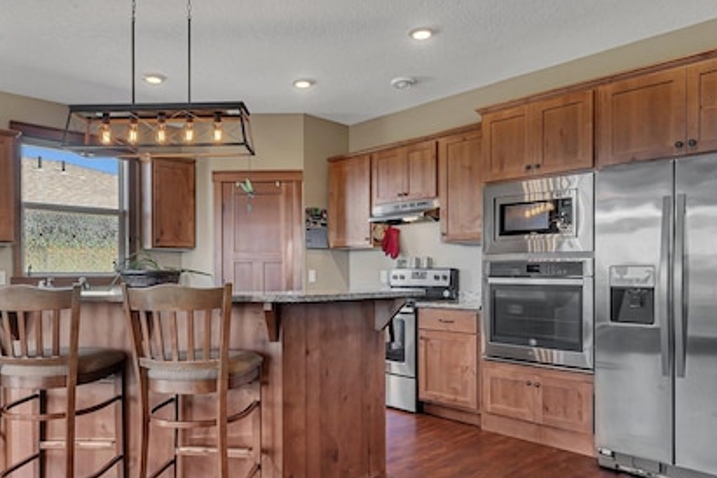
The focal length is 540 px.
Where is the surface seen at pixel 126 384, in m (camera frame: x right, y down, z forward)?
(-1.13, 0.71, 2.52)

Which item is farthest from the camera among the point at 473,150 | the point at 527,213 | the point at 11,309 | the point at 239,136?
the point at 473,150

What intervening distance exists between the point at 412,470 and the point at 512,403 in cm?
105

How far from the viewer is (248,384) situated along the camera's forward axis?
8.04 feet

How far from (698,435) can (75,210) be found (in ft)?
17.0

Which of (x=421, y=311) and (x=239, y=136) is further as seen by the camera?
(x=421, y=311)

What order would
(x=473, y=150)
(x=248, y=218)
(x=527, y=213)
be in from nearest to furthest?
(x=527, y=213)
(x=473, y=150)
(x=248, y=218)

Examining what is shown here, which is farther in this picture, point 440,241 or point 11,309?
point 440,241

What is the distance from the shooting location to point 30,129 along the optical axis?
186 inches

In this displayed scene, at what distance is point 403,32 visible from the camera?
375cm

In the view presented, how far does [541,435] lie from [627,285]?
3.98ft

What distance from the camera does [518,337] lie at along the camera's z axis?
12.6 ft

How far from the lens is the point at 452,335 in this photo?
14.1 ft

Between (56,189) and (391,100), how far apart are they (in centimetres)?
331

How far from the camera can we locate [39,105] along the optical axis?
4.83 m

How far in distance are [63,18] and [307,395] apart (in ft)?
9.14

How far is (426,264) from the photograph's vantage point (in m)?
5.15

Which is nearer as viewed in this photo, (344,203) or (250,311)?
(250,311)

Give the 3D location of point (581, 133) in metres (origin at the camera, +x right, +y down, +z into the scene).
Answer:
(1.45, -0.68, 3.66)

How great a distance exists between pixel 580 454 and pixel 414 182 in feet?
8.42

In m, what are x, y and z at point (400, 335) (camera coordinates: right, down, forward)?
(0.35, 0.83, 4.62)

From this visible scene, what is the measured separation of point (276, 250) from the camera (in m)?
5.48

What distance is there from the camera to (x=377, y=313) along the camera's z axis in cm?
310
